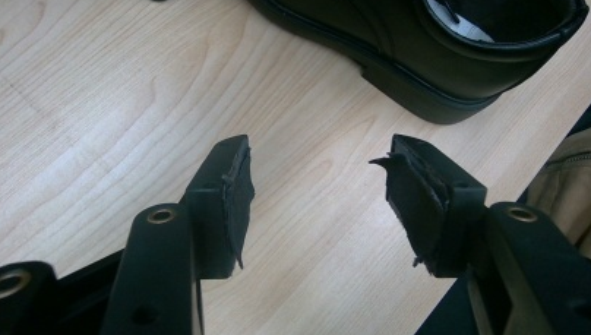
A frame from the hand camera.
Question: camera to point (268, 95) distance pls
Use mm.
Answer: Around 236 millimeters

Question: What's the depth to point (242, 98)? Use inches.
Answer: Around 9.2 inches

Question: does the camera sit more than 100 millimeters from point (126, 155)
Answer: Yes

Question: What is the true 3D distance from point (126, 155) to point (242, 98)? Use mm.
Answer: Around 89 millimeters

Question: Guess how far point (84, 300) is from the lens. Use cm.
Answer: Around 6.6 centimeters

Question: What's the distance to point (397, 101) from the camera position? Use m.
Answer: Around 0.244 meters

